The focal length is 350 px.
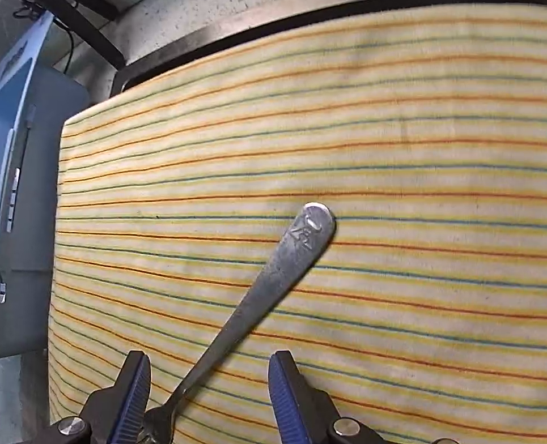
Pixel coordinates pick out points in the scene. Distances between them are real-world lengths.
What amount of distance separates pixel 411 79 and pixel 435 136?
26mm

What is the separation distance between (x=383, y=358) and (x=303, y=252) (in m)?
0.05

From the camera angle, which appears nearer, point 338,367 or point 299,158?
point 338,367

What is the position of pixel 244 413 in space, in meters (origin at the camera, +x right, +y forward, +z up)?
(-0.010, 0.127, -0.077)

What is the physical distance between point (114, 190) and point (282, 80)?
0.384 feet

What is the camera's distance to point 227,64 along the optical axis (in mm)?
163

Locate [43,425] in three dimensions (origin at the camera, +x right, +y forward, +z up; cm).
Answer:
(-21.6, 24.2, -19.4)

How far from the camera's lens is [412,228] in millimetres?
112

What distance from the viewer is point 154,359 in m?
0.16

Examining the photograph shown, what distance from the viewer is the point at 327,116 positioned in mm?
136

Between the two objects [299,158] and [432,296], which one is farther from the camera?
[299,158]

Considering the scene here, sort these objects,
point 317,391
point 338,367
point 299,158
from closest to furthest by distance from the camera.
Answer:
point 317,391, point 338,367, point 299,158

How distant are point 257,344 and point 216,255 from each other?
4.2 centimetres

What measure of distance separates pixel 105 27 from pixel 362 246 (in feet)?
1.25

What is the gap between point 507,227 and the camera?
0.312ft

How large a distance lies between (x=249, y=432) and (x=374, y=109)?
0.447 ft

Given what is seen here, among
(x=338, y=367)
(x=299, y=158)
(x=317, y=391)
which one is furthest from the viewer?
(x=299, y=158)

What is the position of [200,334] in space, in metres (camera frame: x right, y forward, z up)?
(-0.031, 0.145, -0.049)

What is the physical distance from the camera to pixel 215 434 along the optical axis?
0.429 ft

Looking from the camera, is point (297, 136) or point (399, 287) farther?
point (297, 136)

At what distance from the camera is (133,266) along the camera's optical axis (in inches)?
6.87

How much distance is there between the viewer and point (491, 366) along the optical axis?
88mm

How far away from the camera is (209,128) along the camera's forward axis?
16.4 cm
